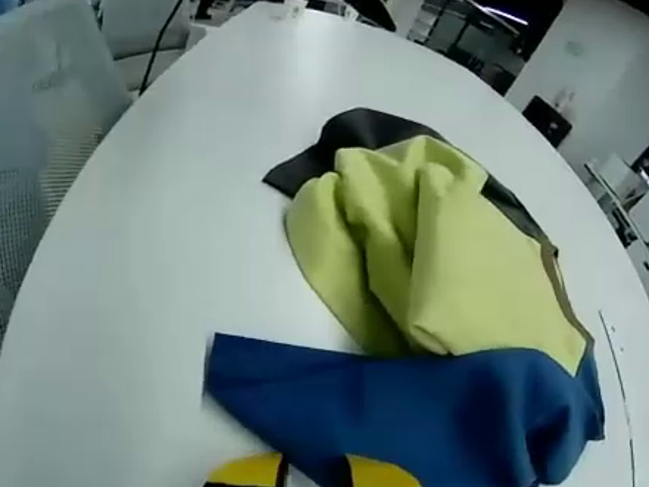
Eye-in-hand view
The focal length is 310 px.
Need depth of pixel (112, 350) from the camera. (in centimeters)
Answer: Measured from the camera, pixel (112, 350) is 10.6 centimeters away.
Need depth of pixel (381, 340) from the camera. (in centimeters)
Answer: Measured from the camera, pixel (381, 340) is 14.9 centimeters away.
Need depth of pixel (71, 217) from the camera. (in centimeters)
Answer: Measured from the camera, pixel (71, 217) is 14.4 centimeters away.
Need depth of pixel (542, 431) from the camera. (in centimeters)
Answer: Measured from the camera, pixel (542, 431) is 11.5 centimeters away.
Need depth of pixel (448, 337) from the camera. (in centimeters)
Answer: Measured from the camera, pixel (448, 337) is 10.6 centimeters away.
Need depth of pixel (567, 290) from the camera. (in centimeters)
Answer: Measured from the camera, pixel (567, 290) is 27.1 centimeters away.
